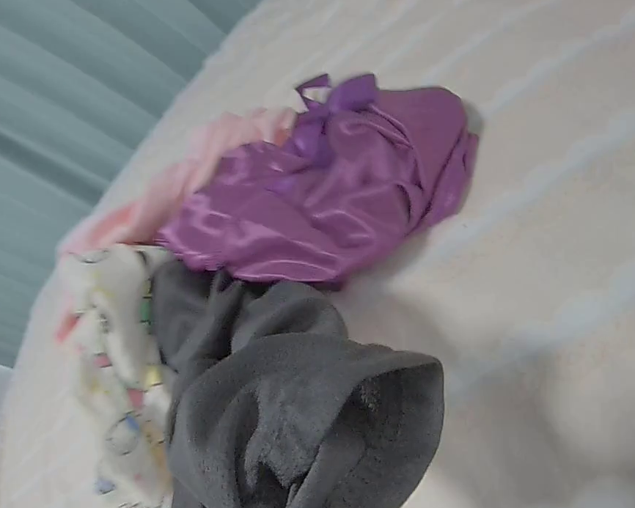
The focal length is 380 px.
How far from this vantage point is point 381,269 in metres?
0.239

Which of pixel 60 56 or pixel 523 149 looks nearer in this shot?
pixel 523 149

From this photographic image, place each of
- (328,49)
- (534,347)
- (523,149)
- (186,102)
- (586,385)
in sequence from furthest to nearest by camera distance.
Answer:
(186,102) → (328,49) → (523,149) → (534,347) → (586,385)

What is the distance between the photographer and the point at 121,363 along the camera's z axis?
25.3cm

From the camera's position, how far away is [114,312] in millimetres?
243

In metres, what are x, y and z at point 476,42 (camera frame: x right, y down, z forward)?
(0.130, -0.176, 0.297)

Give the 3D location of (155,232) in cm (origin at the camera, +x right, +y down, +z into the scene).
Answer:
(-12.8, -2.2, 29.3)

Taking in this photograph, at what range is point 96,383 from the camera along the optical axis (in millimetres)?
247

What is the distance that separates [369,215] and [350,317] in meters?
0.064

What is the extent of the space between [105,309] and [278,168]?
0.506ft

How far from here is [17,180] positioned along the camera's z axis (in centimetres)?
141.0

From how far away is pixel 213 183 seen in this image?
27.8 centimetres

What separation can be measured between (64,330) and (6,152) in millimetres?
1583

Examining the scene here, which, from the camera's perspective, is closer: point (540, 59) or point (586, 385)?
point (586, 385)

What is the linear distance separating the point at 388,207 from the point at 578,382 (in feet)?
0.421

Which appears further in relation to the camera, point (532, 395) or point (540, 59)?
point (540, 59)

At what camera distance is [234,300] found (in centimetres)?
22.8

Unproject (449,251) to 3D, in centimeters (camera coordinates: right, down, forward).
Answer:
(7.4, -0.4, 21.6)

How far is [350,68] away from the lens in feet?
1.339

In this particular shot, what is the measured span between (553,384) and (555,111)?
0.541 feet

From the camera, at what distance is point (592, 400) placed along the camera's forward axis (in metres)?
0.131

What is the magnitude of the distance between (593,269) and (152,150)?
100.4 centimetres

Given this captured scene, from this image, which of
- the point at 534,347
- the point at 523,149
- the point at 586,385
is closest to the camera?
the point at 586,385
